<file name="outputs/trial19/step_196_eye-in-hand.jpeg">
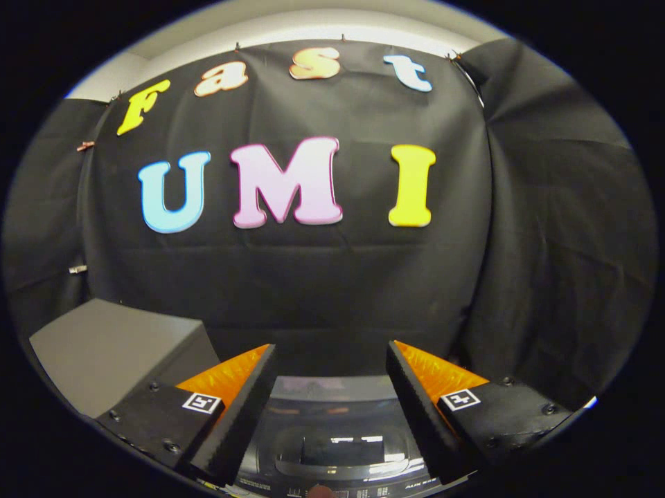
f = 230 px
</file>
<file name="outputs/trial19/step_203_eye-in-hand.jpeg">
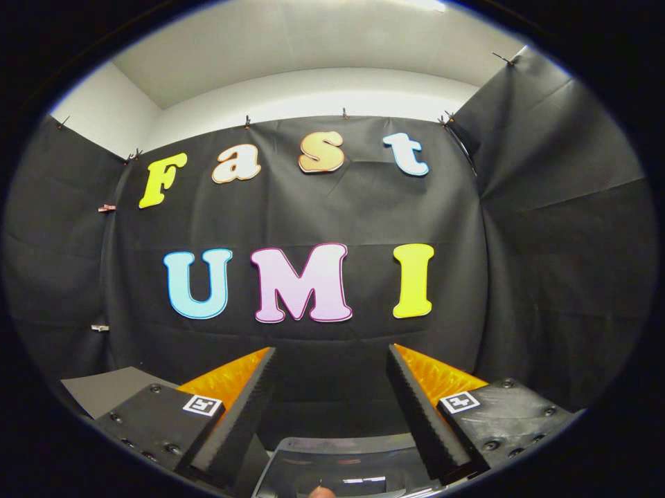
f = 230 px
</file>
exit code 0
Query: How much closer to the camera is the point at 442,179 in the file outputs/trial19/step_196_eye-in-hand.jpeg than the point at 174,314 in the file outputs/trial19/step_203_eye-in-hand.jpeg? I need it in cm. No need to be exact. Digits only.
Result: 15
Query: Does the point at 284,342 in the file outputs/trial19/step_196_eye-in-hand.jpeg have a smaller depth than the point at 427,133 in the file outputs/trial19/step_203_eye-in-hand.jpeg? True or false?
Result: true
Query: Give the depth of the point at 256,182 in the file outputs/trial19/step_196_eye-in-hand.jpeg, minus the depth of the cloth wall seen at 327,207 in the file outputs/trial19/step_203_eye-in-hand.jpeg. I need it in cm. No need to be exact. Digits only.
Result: -22
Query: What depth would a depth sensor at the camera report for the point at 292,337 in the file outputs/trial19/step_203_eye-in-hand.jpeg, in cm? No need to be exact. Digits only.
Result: 66
